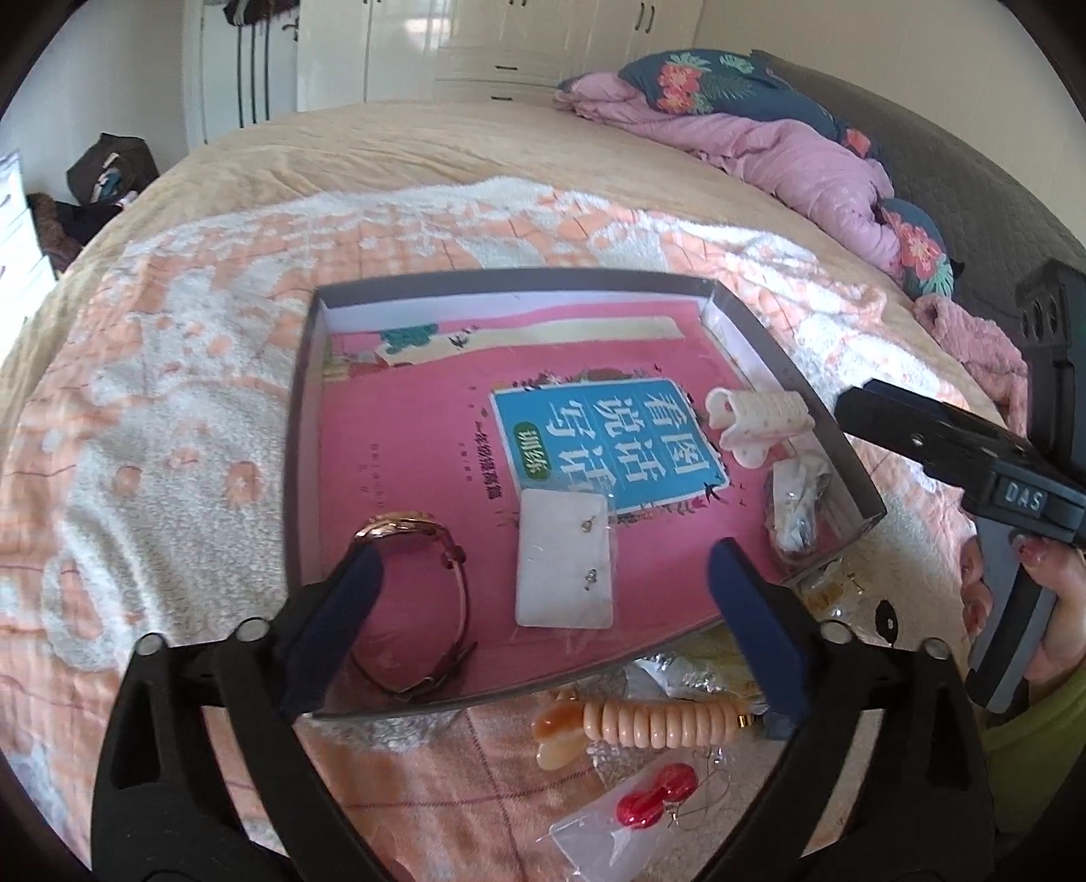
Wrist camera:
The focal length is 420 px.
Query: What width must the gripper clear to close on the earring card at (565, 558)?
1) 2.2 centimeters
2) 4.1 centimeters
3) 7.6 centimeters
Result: 2
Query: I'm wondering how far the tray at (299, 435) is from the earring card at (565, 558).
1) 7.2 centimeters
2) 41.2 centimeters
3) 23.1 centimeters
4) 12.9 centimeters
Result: 4
